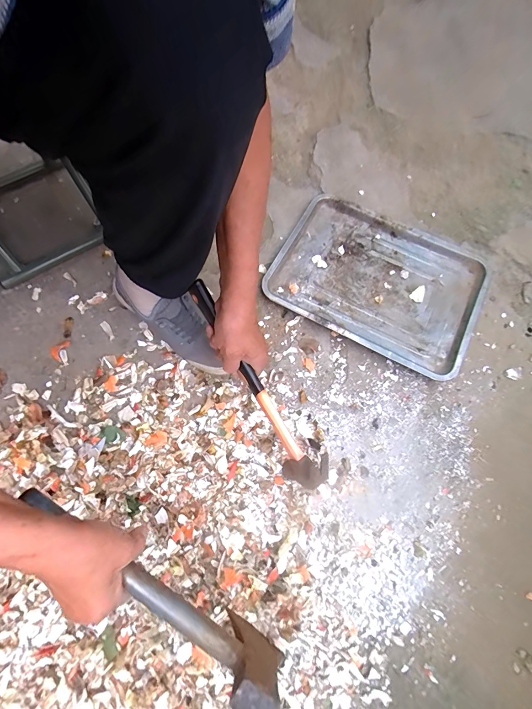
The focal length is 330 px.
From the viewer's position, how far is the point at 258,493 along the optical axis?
20.27 inches

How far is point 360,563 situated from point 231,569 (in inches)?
7.75

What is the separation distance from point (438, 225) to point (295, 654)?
90.2 centimetres

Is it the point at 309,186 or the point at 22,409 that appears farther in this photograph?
the point at 309,186

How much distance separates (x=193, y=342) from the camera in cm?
54.4

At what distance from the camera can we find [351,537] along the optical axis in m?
0.513

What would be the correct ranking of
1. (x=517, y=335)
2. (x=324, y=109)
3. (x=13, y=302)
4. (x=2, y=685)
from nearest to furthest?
(x=2, y=685)
(x=13, y=302)
(x=517, y=335)
(x=324, y=109)

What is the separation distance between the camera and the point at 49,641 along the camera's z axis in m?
0.428

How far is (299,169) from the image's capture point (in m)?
0.780

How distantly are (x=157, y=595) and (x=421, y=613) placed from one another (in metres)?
0.405

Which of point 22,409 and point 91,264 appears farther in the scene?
point 91,264

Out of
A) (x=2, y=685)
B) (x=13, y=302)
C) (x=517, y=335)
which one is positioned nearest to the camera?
(x=2, y=685)

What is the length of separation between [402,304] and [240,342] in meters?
0.405

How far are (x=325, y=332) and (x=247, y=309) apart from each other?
0.257m

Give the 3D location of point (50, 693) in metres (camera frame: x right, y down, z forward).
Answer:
(-0.274, 0.431, 0.418)

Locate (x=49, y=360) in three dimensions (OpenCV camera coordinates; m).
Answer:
(-0.376, 0.011, 0.570)

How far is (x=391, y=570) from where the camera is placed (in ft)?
1.677

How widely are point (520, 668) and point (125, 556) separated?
1.986 ft

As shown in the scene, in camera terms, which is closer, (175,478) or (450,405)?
(175,478)

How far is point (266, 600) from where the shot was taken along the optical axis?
0.467 m

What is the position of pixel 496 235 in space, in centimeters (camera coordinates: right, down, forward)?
(55.9, -28.9, 79.9)

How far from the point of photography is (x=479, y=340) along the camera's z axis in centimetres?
66.5

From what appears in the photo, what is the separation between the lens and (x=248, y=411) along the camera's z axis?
1.853 feet
